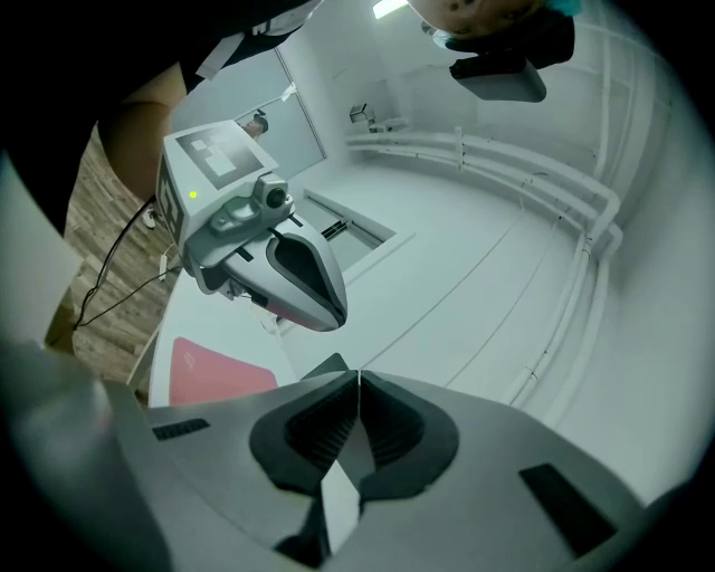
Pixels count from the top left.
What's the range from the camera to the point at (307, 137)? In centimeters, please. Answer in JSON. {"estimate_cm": 198.9}
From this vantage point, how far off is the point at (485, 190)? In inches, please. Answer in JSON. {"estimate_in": 46.1}
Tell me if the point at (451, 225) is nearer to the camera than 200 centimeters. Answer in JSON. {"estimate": true}
